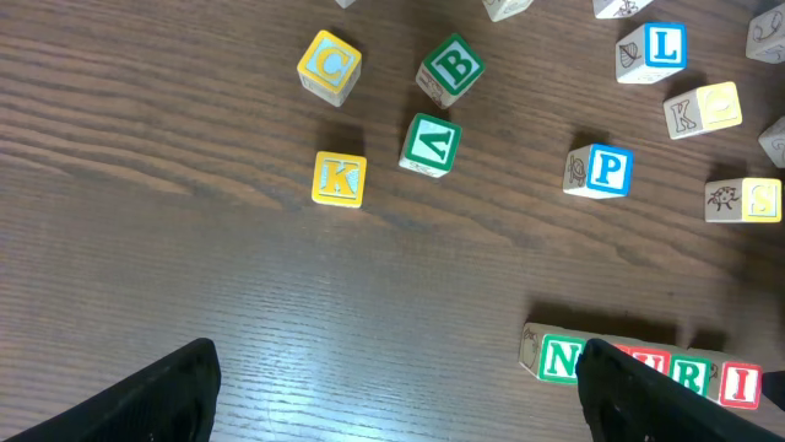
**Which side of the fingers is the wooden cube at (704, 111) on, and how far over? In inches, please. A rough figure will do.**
Right 8 inches.

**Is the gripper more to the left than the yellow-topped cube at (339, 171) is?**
No.

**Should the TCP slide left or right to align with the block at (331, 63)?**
Left.

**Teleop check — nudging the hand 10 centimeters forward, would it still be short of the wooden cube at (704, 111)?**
Yes.

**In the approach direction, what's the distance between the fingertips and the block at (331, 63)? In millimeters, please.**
About 187 millimeters.

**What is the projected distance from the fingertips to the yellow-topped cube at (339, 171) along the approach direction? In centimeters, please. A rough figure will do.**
About 16 centimeters.

